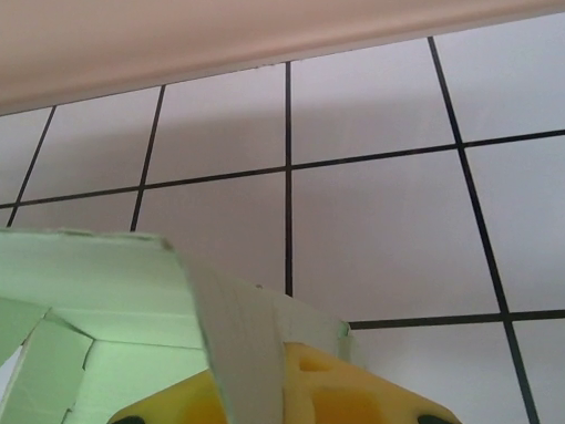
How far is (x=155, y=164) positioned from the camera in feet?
0.978

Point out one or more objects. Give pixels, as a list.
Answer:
- box (47,261)

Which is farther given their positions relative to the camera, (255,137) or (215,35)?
(215,35)

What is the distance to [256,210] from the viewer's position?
0.260 metres

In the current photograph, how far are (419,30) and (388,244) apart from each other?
0.170 meters

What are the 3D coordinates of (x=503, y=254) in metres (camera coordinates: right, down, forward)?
(0.107, 0.020, 0.215)

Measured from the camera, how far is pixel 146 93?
340mm

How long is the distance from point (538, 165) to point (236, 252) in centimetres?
17.0

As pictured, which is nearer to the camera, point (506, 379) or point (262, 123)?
point (506, 379)

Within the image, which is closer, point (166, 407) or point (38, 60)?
point (166, 407)

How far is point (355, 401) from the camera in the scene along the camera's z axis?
0.071 m

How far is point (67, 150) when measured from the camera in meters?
0.326

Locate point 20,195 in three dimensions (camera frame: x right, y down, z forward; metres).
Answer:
(-0.192, -0.012, 0.312)

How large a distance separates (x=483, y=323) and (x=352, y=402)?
0.504 feet

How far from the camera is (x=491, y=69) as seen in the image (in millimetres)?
277

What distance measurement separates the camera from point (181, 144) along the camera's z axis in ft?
0.992

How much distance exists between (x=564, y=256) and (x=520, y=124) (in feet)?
0.271

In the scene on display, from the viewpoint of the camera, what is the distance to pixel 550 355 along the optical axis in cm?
18.9
